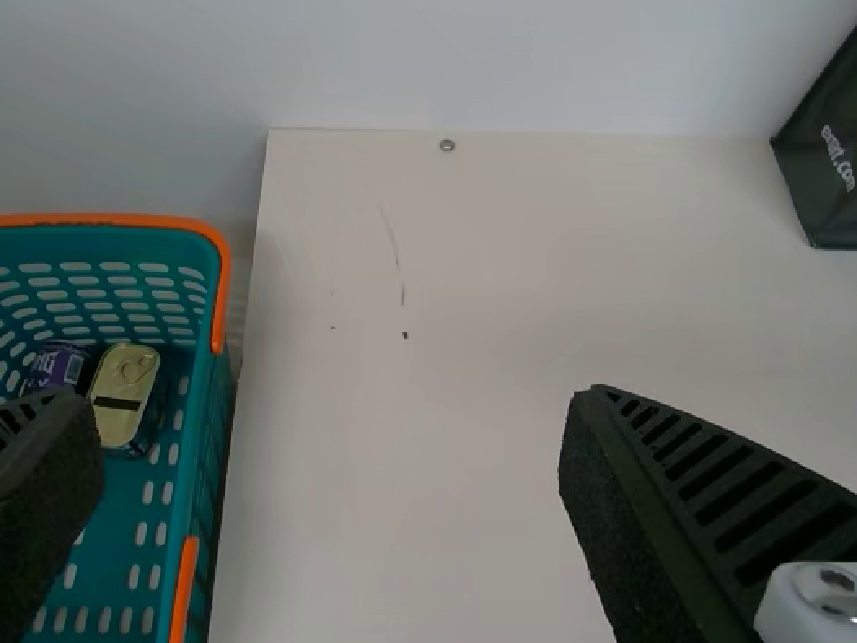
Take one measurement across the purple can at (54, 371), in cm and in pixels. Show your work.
True size ~ 4.6 cm
Edges: (33, 363), (78, 381)
Apparent size = sqrt((78 - 33)**2 + (381 - 363)**2) = 48 px
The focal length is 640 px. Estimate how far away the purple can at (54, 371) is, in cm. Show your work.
Depth = focal length * true size / apparent size = 640 * 4.6 / 48 = 61.3 cm
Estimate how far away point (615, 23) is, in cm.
51.7
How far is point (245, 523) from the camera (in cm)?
43.9
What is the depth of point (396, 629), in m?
0.41
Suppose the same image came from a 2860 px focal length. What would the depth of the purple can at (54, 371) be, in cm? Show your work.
Depth = focal length * true size / apparent size = 2860 * 4.6 / 48 = 274.1 cm
